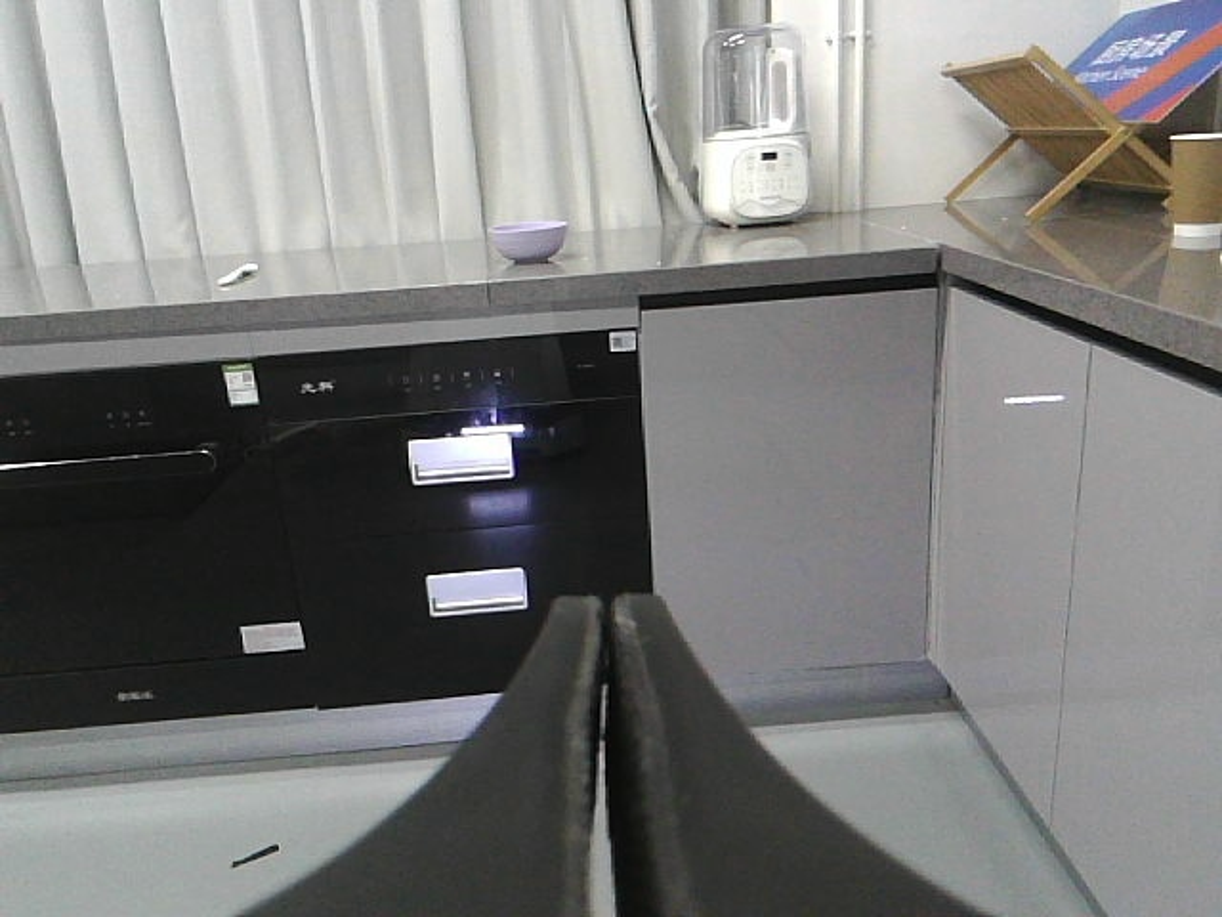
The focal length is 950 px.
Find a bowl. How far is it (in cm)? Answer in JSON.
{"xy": [529, 241], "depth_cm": 153.6}
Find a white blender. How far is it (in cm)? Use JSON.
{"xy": [755, 130], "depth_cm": 181.6}
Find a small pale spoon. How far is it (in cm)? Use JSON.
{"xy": [239, 274], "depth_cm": 163.9}
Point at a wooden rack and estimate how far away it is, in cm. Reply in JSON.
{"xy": [1041, 106], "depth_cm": 165.9}
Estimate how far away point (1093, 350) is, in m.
1.049
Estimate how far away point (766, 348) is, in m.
1.477
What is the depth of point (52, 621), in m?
1.569
